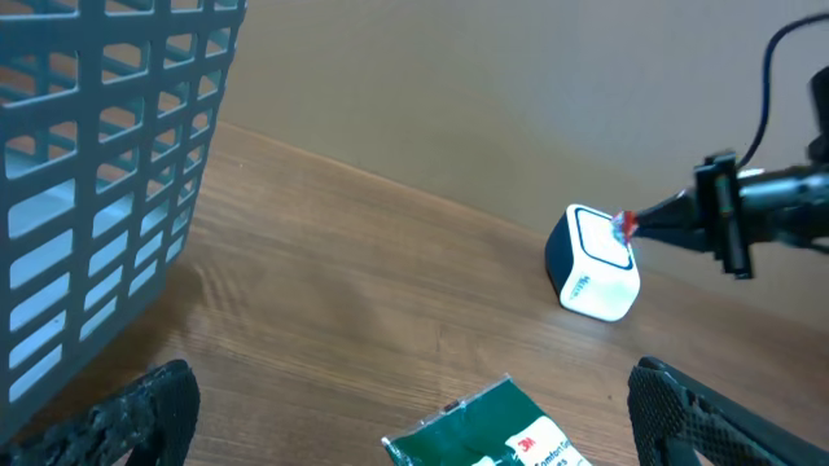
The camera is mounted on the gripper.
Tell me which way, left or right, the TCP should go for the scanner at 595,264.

Right

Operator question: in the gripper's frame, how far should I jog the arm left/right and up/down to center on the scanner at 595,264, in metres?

0.201 m right; 0.166 m down

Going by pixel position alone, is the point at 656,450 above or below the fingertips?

Below

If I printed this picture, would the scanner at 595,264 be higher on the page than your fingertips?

Yes

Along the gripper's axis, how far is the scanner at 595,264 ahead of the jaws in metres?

Around 0.338 m

